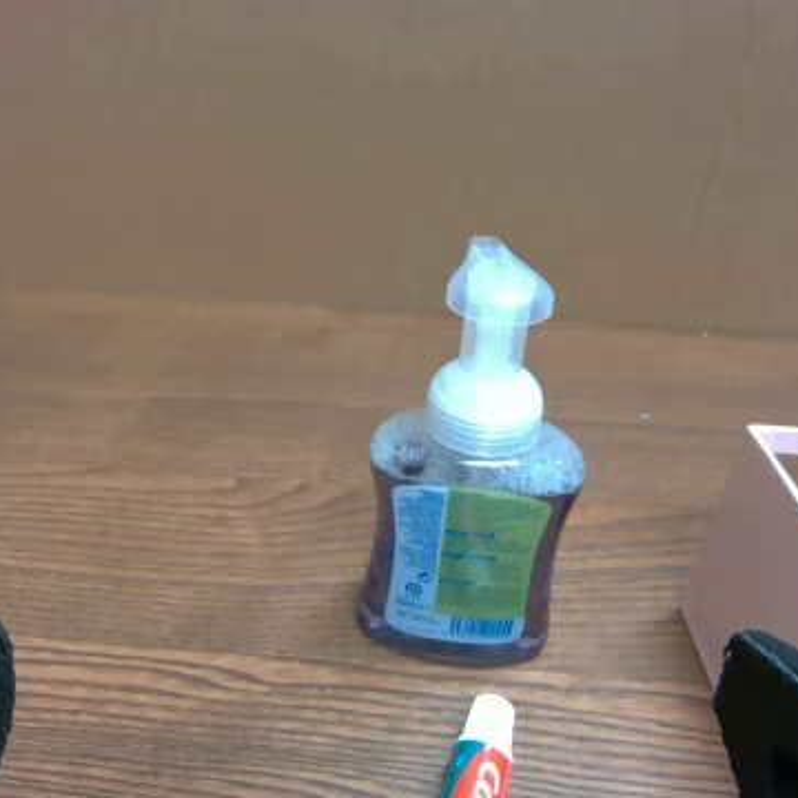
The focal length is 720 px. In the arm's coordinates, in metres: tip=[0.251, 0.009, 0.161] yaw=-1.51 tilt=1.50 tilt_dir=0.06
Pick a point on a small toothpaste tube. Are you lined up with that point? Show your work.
Small toothpaste tube: pixel (482, 752)
Spot straight below the gripper: below the image
Gap right in the image ≈ 0.049 m
Gap up in the image ≈ 0.089 m
Image right, in the arm's axes = (cos(yaw), sin(yaw)) = (cos(-1.51), sin(-1.51)) = (0.061, -0.998)
Image up, in the arm's axes = (-sin(yaw), cos(yaw)) = (0.998, 0.061)
Move = gap right * image right + gap up * image up = 0.049 * (0.061, -0.998) + 0.089 * (0.998, 0.061) = (0.092, -0.043) m
Target = tip + move = (0.251, 0.009) + (0.092, -0.043) = (0.343, -0.034) m
Length of the move = sqrt(0.092^2 + (-0.043)^2) = 0.102 m
Lined up (within 0.02 m)? 0.102 >= 0.02, so no
